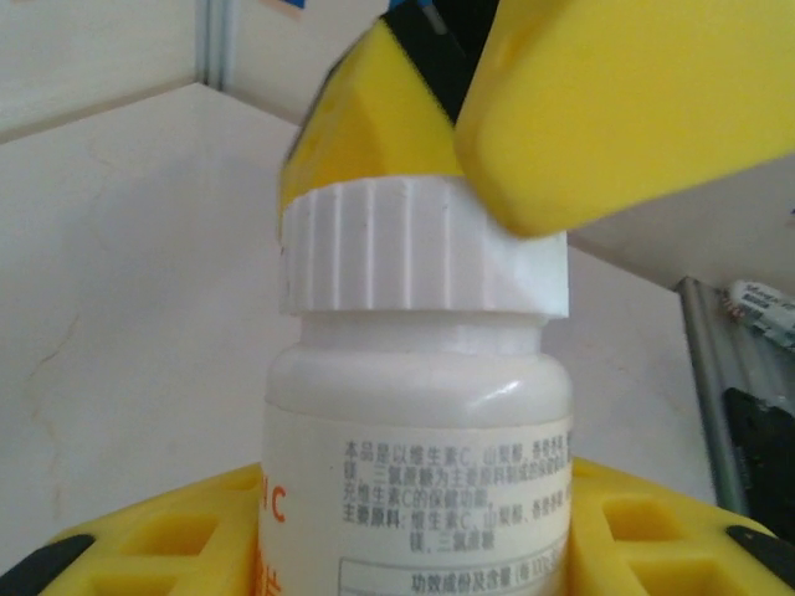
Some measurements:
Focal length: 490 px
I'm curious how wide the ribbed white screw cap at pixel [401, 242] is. 15 millimeters
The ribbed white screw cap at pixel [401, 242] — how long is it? 37 millimeters
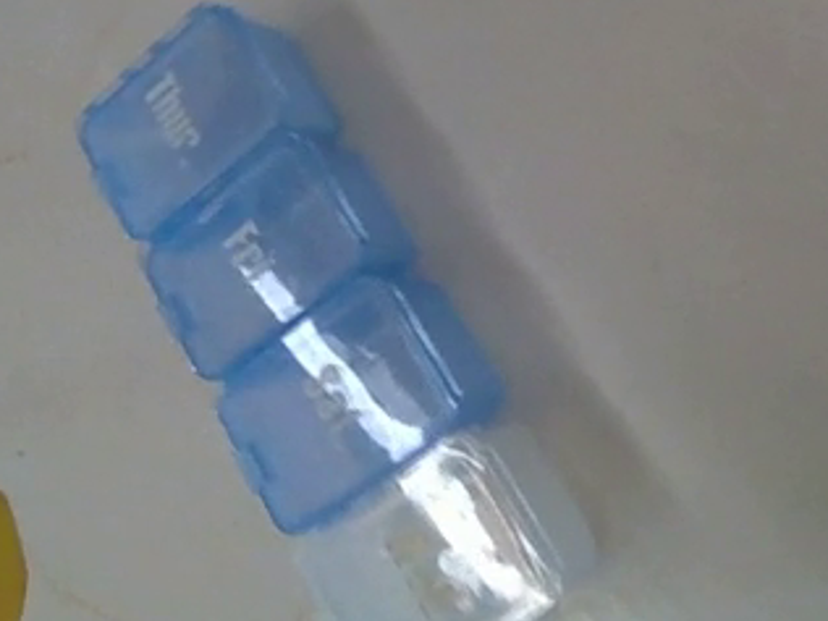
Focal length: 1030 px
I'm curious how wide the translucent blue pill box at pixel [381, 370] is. 28 millimeters
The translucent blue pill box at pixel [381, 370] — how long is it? 43 millimeters
